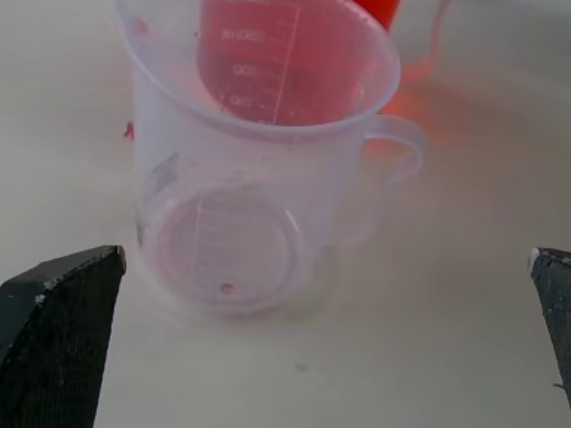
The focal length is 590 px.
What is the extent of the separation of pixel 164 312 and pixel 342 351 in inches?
2.38

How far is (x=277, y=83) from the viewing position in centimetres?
19.9

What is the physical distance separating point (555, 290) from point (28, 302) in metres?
0.079

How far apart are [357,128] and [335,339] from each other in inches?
2.94

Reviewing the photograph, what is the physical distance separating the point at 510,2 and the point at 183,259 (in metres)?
0.308

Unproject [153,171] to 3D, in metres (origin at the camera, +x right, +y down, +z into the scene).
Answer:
(-0.039, -0.013, 0.173)

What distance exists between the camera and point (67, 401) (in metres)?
0.075

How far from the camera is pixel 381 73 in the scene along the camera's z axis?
0.563ft

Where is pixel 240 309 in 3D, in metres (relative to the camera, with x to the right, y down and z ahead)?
(-0.015, 0.032, 0.197)

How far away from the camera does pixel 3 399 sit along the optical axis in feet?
0.195

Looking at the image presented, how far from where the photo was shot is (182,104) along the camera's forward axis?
0.138m

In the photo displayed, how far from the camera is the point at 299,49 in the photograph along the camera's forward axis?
190 millimetres

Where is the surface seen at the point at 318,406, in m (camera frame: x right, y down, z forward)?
(0.010, 0.060, 0.181)

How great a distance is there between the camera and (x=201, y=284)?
19.9cm

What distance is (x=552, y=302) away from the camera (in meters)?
0.096

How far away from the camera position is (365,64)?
178 mm
